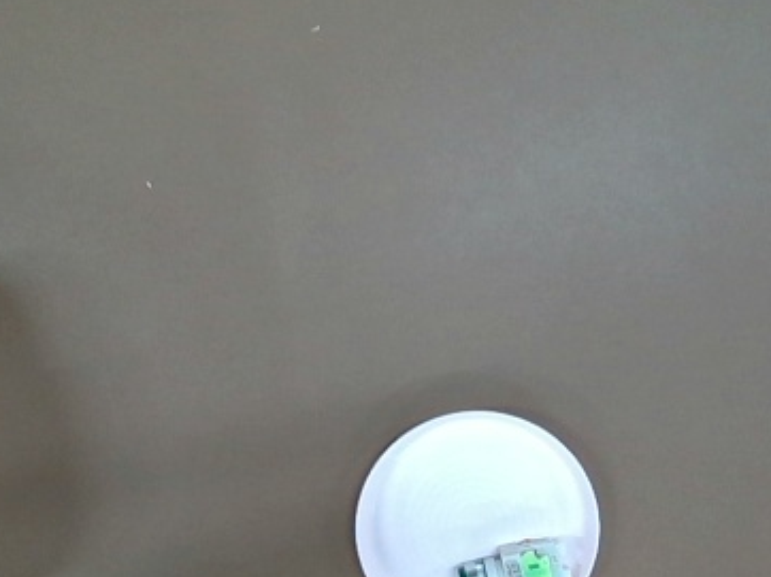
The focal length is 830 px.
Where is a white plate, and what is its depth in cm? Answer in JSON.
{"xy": [471, 484], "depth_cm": 63.1}
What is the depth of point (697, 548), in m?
0.638
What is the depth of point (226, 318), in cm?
62.6
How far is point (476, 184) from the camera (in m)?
0.604
